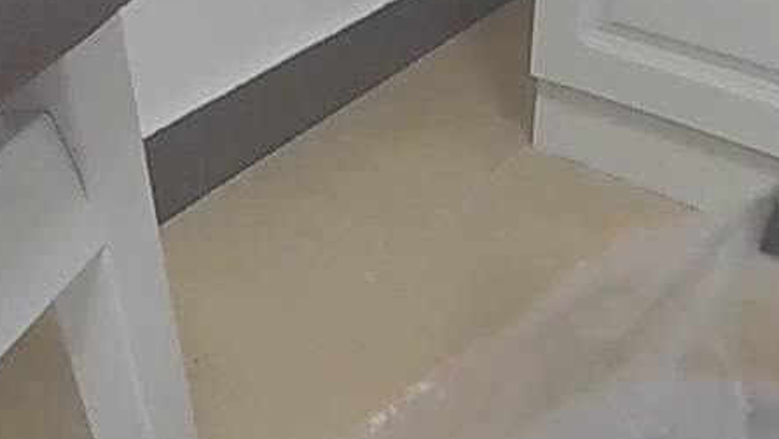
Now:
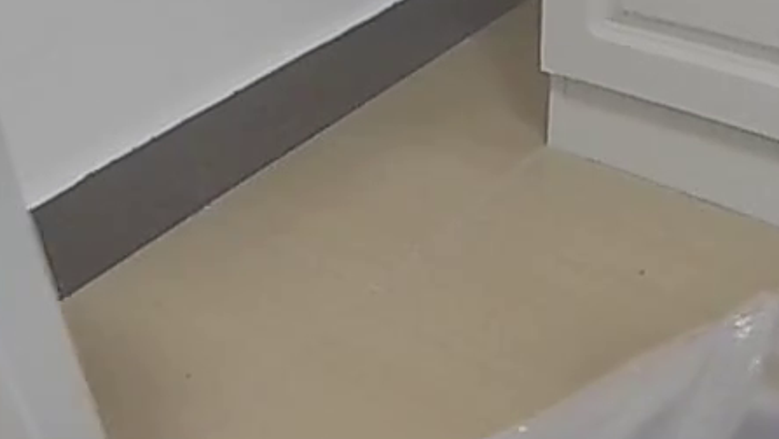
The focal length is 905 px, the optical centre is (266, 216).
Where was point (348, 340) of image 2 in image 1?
[348, 329]
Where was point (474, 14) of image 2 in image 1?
[462, 14]
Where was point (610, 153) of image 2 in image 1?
[592, 155]
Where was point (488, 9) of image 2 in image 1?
[476, 9]
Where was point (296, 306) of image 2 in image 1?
[296, 297]
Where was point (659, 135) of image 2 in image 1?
[640, 139]
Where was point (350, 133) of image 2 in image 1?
[340, 128]
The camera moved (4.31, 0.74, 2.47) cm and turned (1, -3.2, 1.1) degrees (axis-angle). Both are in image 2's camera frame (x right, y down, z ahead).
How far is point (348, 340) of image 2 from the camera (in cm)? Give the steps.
Same point in image 1: (348, 329)
Lens distortion: small
Without the rotation = (348, 329) rotated by (-1, 3.2, -1.1) degrees = (402, 344)
Disparity in x = 402 − 348 = 54 px
Pixels from centre = 402 − 266 = 136 px
Depth = (focal length × move right − pixels from centre × move ahead) ÷ disparity = (905 × 4.31 − 136 × 2.47) ÷ 54 = (3900.55 − 335.92) ÷ 54 = 3564.63 ÷ 54 = 66.0 cm
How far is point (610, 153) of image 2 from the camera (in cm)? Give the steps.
Same point in image 1: (592, 155)
Lens distortion: too large to triangulate
Estimated depth ≈ 80.2 cm
